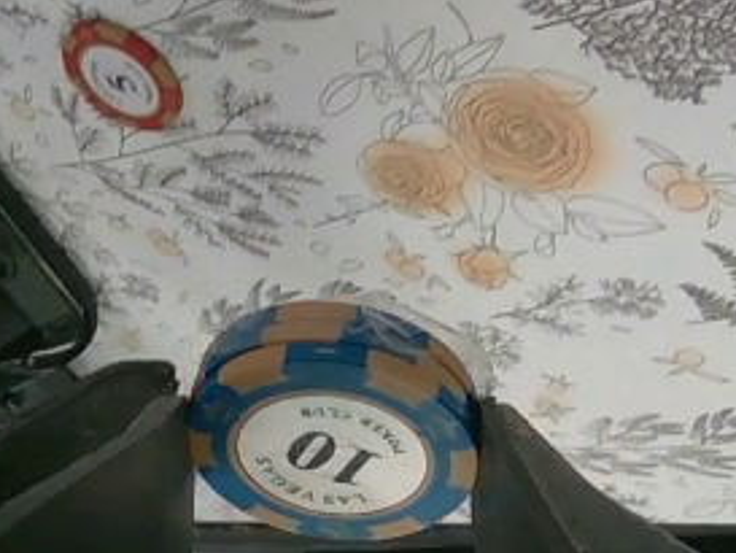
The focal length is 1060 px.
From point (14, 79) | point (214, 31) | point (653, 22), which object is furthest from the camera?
point (14, 79)

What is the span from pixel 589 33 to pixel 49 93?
183 mm

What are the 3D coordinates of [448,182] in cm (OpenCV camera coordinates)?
(2.2, -2.6, 29.5)

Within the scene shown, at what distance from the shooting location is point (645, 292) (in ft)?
0.97

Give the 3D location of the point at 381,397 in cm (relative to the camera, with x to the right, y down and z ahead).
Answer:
(0.2, 1.5, 13.5)

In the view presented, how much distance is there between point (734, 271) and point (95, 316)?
262 mm

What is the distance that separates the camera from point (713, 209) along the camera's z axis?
263mm

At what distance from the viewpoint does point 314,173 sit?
1.037 feet

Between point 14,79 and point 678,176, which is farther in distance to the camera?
point 14,79

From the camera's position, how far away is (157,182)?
0.35 m

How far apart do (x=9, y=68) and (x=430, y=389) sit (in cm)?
25.1

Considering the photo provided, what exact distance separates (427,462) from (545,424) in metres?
0.24

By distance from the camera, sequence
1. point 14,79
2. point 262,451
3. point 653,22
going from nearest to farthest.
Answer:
point 262,451, point 653,22, point 14,79

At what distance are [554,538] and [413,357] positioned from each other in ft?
0.15

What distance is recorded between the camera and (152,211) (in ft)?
1.21

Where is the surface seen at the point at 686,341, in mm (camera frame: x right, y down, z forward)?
(92, 19, 306)

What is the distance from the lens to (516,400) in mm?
368

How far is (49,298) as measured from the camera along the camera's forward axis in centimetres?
41.6

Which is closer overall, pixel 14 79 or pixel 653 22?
pixel 653 22

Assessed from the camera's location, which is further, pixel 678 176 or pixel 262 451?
pixel 678 176

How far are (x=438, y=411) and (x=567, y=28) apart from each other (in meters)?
0.13

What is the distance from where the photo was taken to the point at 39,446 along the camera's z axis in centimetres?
20.7

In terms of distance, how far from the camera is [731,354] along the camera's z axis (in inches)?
11.88
